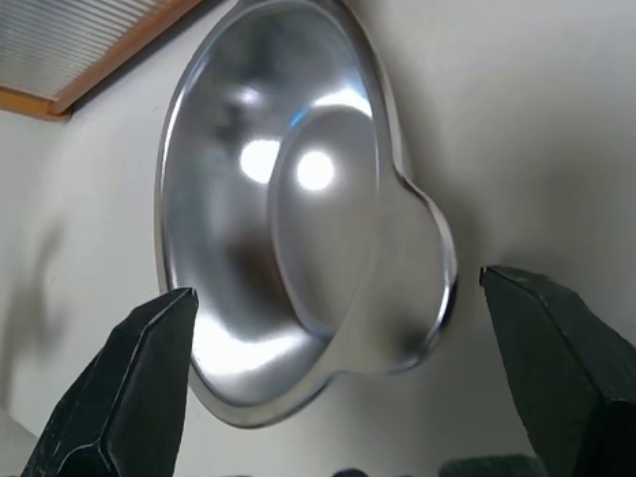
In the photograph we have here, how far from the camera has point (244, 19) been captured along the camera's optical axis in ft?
0.563

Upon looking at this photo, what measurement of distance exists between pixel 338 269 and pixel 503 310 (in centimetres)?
7.7

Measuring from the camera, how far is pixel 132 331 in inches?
3.23

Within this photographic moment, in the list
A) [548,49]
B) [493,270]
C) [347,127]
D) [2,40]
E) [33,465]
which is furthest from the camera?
[2,40]

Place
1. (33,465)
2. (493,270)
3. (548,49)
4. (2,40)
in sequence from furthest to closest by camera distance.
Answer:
(2,40) > (548,49) > (493,270) > (33,465)

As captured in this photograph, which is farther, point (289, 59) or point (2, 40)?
point (2, 40)

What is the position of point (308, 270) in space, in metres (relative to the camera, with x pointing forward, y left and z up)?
(0.183, 0.003, -0.011)

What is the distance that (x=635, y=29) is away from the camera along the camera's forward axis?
12.1 centimetres

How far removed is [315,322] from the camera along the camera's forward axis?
17.7cm

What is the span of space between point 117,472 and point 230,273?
137 mm

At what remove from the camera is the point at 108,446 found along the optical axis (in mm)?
63

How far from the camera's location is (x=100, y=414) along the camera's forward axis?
0.216 ft

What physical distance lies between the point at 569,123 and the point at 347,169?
6.6cm

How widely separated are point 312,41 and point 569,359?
0.389ft

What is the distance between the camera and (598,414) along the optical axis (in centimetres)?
7.0

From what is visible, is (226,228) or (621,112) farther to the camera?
(226,228)

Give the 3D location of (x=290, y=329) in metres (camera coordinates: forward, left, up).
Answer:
(0.181, 0.009, -0.031)

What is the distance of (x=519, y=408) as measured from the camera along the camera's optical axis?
93mm

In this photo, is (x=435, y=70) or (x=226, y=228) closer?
(x=435, y=70)

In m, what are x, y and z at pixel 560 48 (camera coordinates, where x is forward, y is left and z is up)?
(0.131, -0.057, 0.045)

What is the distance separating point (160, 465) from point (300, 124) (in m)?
0.137

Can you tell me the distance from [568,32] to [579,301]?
0.075m

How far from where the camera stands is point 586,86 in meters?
0.126
